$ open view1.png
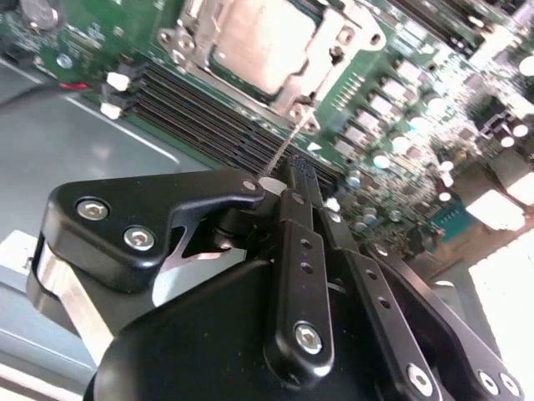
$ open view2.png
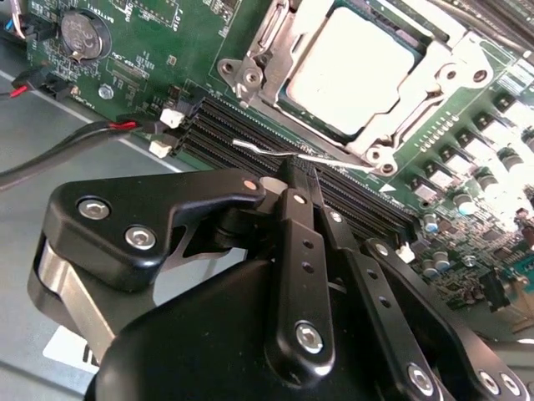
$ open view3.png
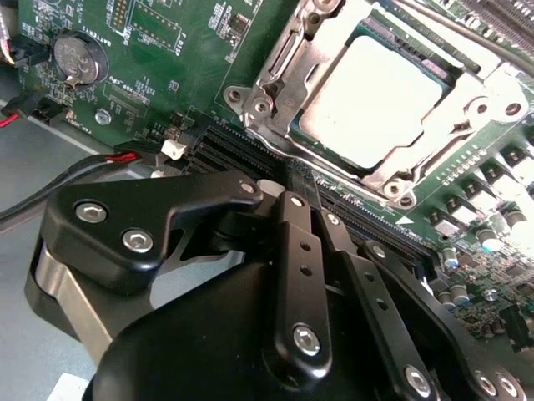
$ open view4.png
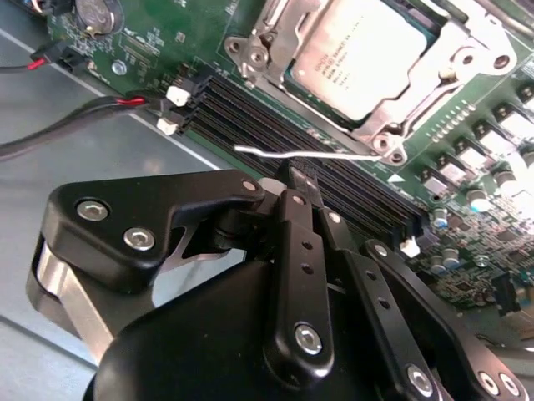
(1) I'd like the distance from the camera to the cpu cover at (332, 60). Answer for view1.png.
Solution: 16.6 cm
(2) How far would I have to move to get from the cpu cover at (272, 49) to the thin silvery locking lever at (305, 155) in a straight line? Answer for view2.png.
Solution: 5.5 cm
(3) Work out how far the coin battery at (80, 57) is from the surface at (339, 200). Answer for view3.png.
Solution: 13.2 cm
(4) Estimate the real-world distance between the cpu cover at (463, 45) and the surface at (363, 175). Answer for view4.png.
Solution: 7.2 cm
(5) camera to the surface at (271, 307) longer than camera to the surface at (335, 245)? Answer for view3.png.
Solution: no
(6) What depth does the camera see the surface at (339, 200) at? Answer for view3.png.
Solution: 16.2 cm
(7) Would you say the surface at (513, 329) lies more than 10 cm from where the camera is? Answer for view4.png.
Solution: yes
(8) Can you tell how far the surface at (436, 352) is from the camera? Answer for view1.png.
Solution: 9.1 cm
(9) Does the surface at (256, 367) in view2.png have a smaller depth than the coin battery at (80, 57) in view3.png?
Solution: yes
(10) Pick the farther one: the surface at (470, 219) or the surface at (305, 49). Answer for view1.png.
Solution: the surface at (470, 219)
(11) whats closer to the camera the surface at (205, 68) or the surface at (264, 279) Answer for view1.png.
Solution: the surface at (264, 279)
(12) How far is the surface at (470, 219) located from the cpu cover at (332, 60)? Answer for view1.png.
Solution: 12.7 cm
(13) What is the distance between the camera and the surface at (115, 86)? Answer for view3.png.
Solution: 15.2 cm
